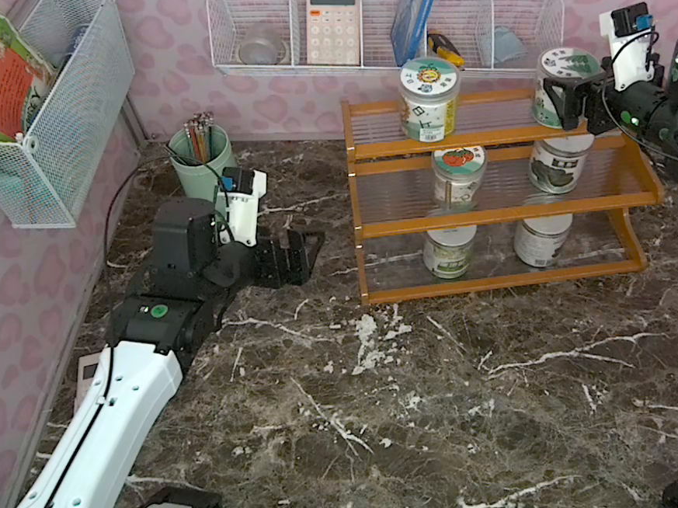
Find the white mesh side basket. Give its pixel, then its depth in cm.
(41, 177), 73.8 cm
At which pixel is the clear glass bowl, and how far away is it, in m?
(259, 50), 0.972 m
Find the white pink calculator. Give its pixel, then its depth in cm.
(335, 35), 96.1 cm
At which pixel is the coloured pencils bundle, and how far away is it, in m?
(199, 126), 1.008 m
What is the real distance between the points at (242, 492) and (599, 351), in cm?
57.6
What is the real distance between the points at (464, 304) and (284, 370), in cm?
31.2
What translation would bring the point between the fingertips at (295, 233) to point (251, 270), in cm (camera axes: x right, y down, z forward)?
-3.4, 3.4, -10.9
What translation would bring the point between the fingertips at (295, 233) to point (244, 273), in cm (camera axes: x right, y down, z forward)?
-4.0, 3.6, -12.0
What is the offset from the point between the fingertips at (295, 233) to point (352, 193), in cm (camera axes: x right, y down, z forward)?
7.1, -5.3, 11.9
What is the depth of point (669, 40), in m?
1.105
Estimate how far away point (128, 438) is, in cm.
47.4
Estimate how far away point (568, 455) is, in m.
0.826
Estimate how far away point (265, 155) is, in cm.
120.5
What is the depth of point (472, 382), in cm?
89.6
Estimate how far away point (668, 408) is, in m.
0.868
